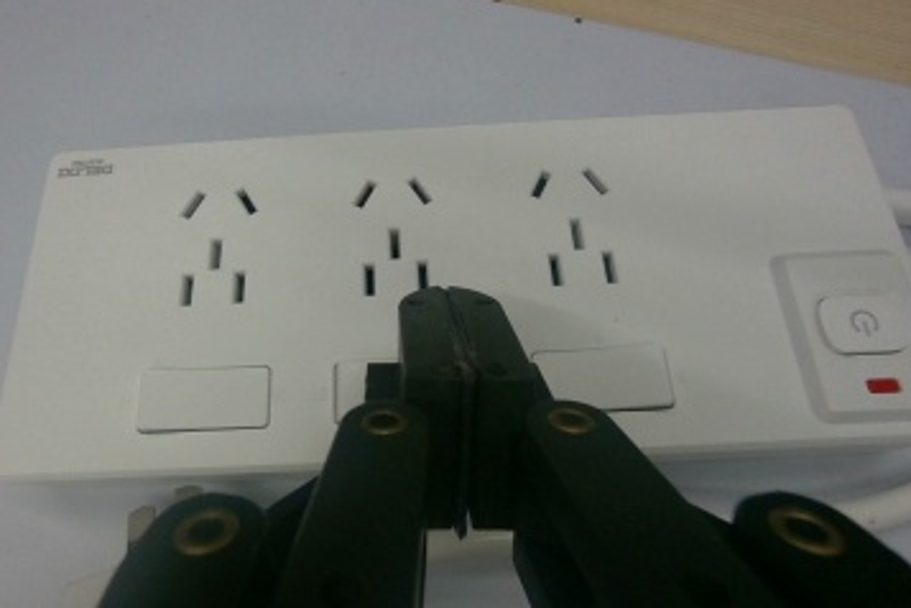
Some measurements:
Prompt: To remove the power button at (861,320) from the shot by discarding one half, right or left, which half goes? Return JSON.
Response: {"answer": "right"}

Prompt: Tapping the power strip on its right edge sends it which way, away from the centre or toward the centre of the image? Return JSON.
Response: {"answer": "toward the centre"}

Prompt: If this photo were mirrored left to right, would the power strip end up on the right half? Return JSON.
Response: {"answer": "no"}

